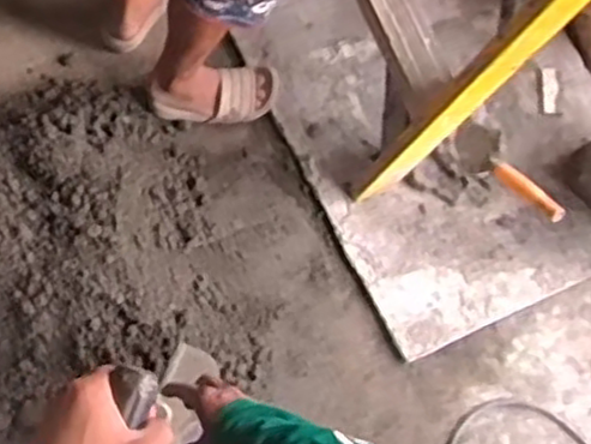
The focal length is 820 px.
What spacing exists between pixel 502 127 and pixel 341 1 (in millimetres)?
407

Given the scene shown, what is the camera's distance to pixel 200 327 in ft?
4.695

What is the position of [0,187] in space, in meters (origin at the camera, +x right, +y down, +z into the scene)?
(-0.517, -0.061, 1.379)

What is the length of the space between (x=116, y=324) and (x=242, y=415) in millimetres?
666

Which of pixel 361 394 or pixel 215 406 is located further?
pixel 361 394

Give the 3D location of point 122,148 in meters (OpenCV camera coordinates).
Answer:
(-0.317, -0.136, 1.480)

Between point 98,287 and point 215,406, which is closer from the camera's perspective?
point 215,406

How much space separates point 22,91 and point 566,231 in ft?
3.503

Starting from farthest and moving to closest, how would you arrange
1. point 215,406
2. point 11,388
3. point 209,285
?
point 209,285 → point 11,388 → point 215,406

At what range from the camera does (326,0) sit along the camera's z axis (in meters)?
1.734

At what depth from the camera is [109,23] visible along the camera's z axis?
170.9cm

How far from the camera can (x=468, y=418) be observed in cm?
153.2

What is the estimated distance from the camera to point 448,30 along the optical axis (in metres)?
1.819

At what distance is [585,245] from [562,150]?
0.193m

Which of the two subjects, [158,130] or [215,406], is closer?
[215,406]

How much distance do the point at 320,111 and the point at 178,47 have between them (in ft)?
1.185

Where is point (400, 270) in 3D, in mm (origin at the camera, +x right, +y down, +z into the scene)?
(191, 92, 1598)

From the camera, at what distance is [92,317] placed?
1348 mm

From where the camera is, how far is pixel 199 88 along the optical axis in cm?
156.6

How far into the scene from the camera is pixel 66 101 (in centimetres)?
153.3

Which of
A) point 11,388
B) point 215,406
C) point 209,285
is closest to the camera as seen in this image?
point 215,406

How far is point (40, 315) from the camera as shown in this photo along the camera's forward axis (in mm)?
1324

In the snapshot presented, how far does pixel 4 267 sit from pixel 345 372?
637 mm
